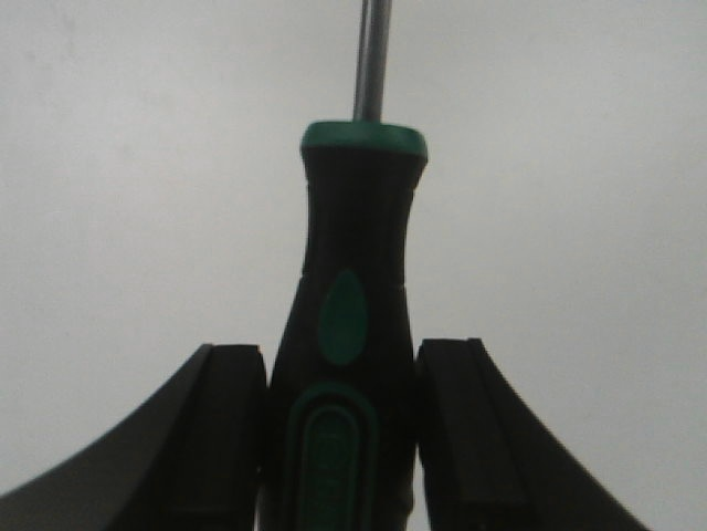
Determine whether the handle near (354, 278) is positioned at a distance of less than 20 centimeters from the camera.
=> yes
Estimate the camera's range to the surface at (313, 283). Give it in cm.
=> 10.3
Estimate depth: the surface at (331, 43). Give it in cm.
=> 35.0
Roughly how far is the surface at (149, 366) from the handle near (354, 278) in the actual scene? Give it in cm.
=> 22.5
